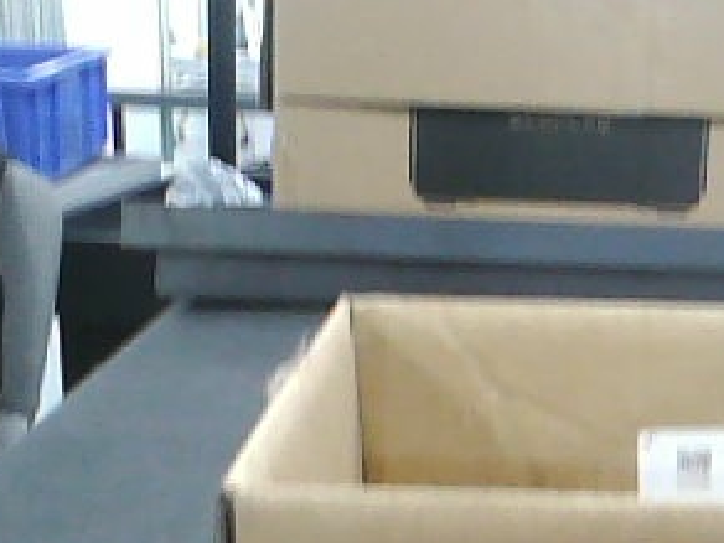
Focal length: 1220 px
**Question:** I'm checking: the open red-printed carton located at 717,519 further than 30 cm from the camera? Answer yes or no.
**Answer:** no

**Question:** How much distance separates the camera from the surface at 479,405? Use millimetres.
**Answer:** 370 mm.

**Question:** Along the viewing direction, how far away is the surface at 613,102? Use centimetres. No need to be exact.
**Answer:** 103 cm from the camera.

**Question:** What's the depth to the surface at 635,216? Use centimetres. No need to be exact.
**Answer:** Maybe 105 cm.

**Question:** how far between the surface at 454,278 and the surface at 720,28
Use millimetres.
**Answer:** About 306 mm.

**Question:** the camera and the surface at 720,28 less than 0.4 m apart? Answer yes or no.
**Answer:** no

